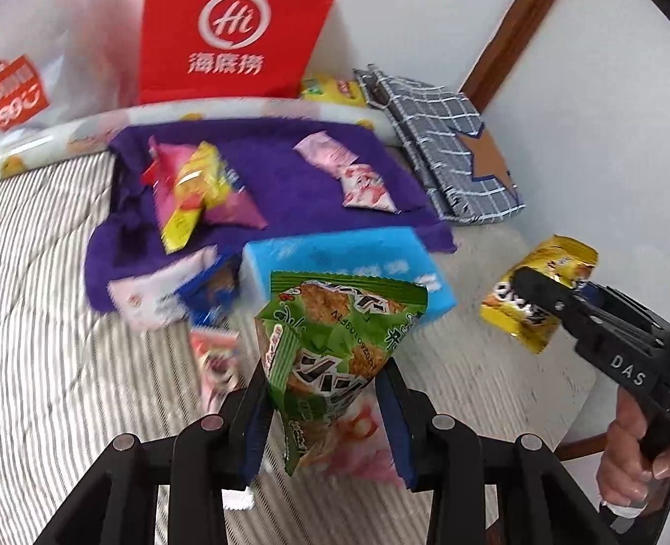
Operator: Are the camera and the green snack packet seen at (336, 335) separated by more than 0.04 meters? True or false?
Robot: True.
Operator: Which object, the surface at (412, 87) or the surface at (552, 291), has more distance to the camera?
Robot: The surface at (412, 87).
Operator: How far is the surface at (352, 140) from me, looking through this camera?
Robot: 0.392 meters.
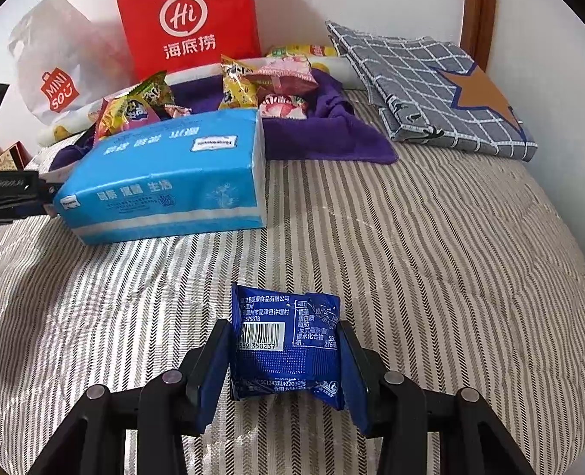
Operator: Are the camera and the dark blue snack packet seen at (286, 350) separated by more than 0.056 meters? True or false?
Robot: True.
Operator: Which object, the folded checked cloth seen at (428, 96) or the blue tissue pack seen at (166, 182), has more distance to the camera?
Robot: The folded checked cloth.
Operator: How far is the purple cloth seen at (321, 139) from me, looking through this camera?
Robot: 0.217 meters.
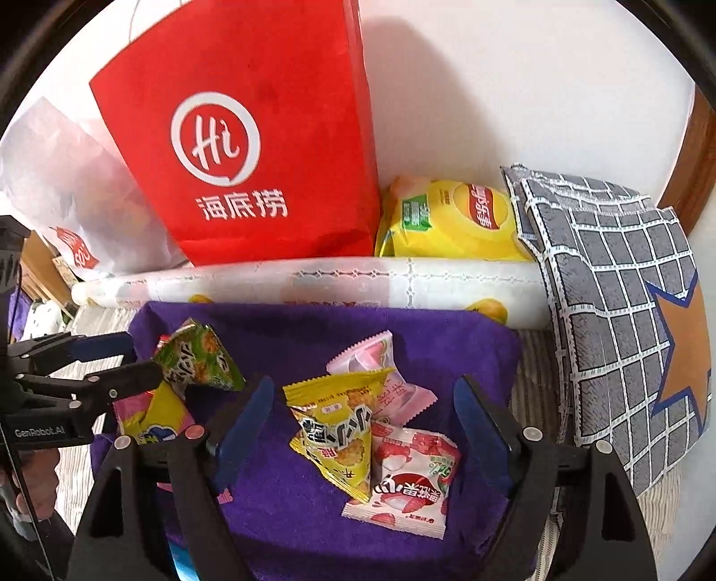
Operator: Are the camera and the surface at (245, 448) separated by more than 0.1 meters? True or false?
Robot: False.
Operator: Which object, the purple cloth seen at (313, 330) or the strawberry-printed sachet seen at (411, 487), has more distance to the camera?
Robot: The purple cloth.
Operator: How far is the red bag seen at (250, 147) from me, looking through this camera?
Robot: 0.159 meters.
